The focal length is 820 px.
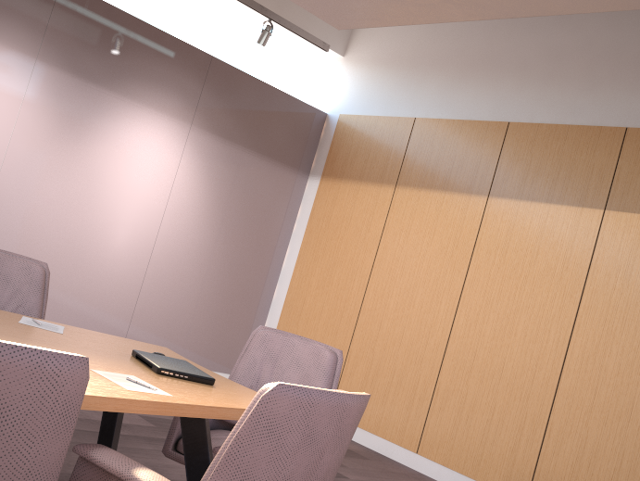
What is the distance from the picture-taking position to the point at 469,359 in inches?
264

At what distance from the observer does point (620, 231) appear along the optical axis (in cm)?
604

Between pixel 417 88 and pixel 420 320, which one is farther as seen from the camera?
pixel 417 88

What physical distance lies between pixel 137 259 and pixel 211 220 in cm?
86

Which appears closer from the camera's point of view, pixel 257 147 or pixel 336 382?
pixel 336 382

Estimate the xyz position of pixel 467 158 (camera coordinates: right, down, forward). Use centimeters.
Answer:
(130, -72, 724)

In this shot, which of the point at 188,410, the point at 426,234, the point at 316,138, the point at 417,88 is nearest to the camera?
the point at 188,410

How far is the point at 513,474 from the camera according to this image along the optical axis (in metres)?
6.16

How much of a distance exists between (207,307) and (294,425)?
6157 millimetres

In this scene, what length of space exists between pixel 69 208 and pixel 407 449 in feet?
11.6

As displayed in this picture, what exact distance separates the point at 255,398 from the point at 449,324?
5.05 meters

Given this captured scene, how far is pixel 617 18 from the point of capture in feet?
21.4

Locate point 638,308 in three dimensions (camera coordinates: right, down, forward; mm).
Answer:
(2253, 478, 5793)

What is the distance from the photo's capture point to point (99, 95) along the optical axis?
706cm

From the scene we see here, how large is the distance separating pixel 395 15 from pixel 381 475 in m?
3.34

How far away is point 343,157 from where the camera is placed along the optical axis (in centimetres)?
841

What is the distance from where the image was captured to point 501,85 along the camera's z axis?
7.18m

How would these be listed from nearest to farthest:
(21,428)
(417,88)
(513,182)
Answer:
(21,428) < (513,182) < (417,88)

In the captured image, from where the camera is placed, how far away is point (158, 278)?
7709 mm

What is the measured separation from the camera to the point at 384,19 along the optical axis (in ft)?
18.4

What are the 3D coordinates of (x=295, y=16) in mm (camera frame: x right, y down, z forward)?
(-244, -2277, 8324)

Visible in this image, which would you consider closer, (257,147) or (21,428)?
(21,428)

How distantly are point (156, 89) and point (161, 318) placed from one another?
2.13m
